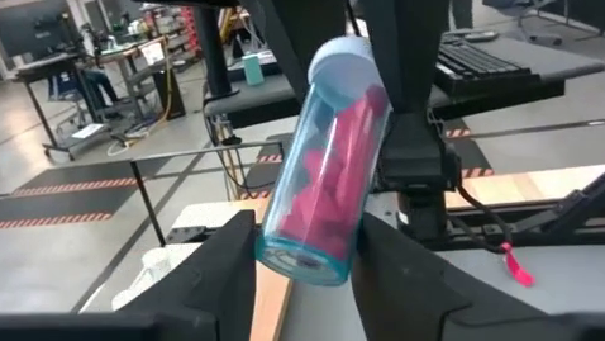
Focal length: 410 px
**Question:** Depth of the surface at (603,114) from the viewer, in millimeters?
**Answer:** 2712 mm or so.

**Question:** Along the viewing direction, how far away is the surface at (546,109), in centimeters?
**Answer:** Somewhere near 292.6 cm.

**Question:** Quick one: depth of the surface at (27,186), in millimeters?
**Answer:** Approximately 3424 mm.

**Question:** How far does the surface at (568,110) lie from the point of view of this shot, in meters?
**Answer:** 2.842 m, roughly.

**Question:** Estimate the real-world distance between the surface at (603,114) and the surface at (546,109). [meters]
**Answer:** About 0.313 m.

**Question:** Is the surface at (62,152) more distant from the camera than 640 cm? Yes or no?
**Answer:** no

